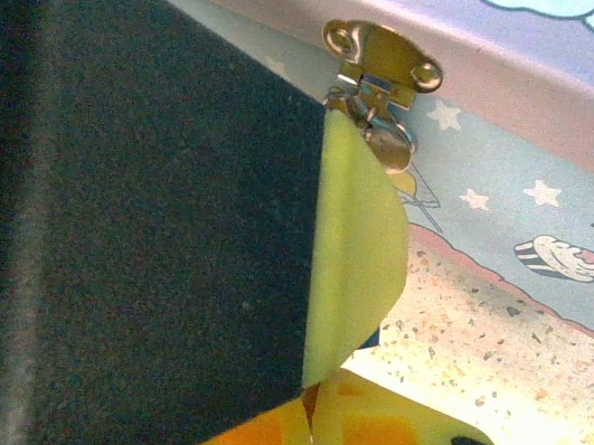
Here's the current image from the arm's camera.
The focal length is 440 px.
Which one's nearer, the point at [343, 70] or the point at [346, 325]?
The point at [346, 325]
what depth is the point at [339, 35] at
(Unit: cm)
7.6 centimeters
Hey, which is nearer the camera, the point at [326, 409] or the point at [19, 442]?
The point at [19, 442]
